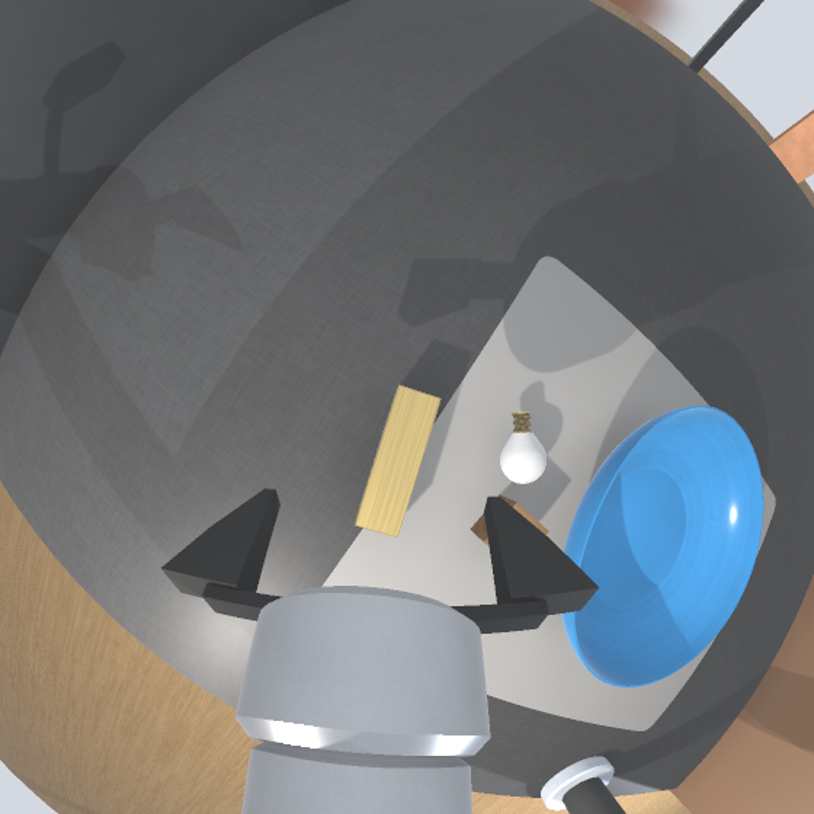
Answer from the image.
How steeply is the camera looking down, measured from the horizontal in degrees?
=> 83
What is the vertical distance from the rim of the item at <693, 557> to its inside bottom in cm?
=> 6
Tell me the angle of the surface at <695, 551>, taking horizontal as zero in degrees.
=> 34
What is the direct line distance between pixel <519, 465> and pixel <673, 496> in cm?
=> 17
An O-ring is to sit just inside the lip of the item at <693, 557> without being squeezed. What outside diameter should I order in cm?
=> 21
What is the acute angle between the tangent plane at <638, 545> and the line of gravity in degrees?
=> 90
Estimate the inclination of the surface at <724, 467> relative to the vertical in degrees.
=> 34
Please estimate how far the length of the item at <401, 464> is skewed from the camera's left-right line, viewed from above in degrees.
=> 73
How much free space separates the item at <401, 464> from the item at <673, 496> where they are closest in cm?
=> 10
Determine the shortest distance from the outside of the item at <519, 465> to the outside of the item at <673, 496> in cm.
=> 3
